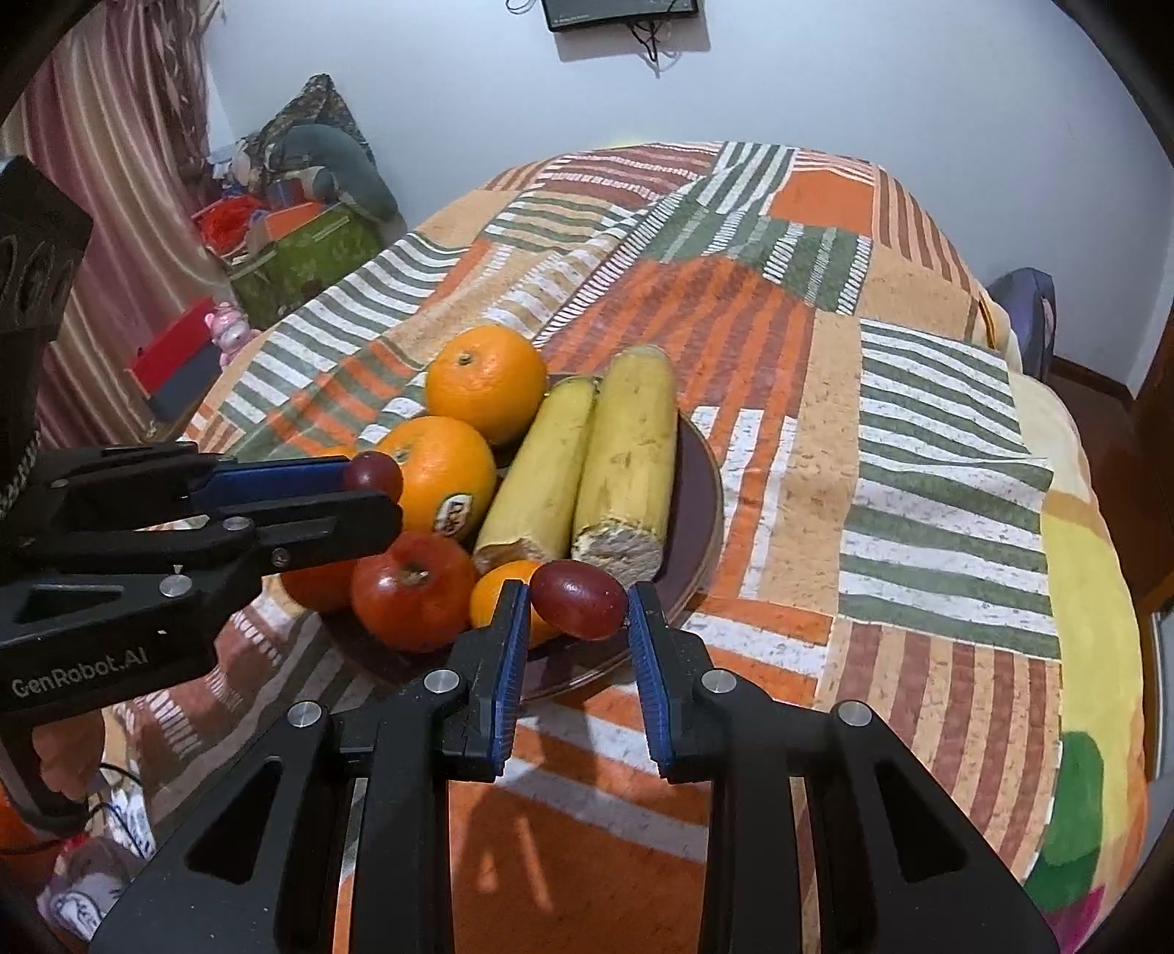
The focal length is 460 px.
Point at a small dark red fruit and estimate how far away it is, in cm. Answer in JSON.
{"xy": [577, 597], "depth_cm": 11.3}
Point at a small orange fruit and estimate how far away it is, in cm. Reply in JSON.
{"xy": [486, 379], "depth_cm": 21.3}
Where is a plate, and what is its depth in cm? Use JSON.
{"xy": [564, 664], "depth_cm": 14.4}
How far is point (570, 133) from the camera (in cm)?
103.3
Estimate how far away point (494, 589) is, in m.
0.146
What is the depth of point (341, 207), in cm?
121.9
